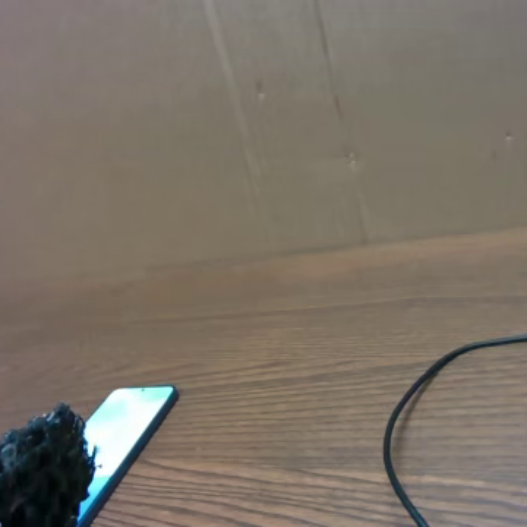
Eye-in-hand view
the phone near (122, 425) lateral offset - 18.1 cm to the left
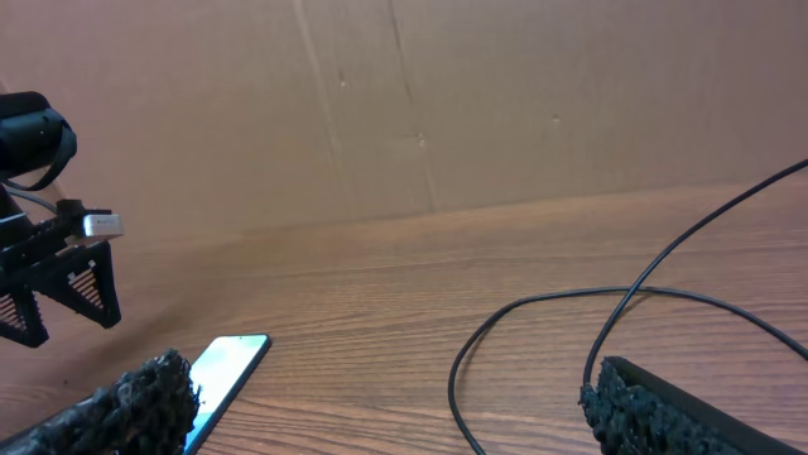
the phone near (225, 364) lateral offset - 17.9 cm to the left
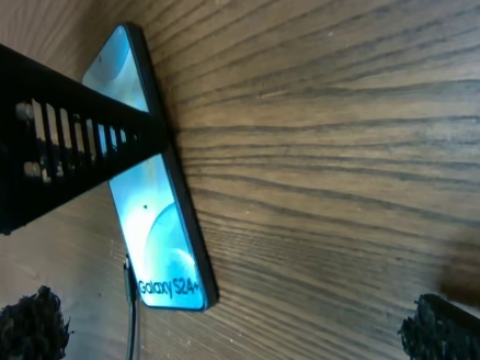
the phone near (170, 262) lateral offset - 4.0 cm to the left
